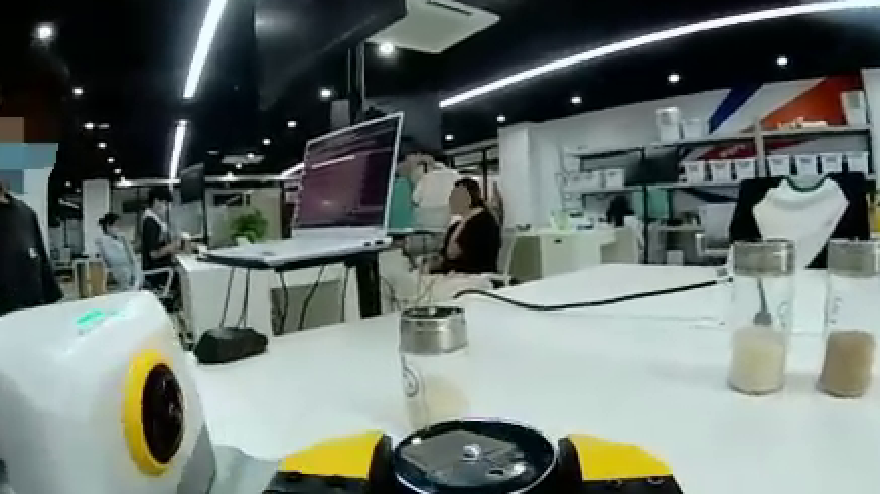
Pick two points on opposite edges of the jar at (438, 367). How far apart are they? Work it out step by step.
Actual size ≈ 4.1 cm
Edge pixels: (401, 367), (464, 367)
Size in pixels = 464 − 401 = 63 px
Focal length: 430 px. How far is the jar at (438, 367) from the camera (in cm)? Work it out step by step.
Distance from the camera = focal length × actual size ÷ size in pixels = 430 × 4.1 ÷ 63 = 28.0 cm
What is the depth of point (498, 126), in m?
5.86
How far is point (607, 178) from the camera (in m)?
5.41
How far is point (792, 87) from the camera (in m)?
3.82
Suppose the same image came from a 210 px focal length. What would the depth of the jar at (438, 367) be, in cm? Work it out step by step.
Distance from the camera = focal length × actual size ÷ size in pixels = 210 × 4.1 ÷ 63 = 13.7 cm
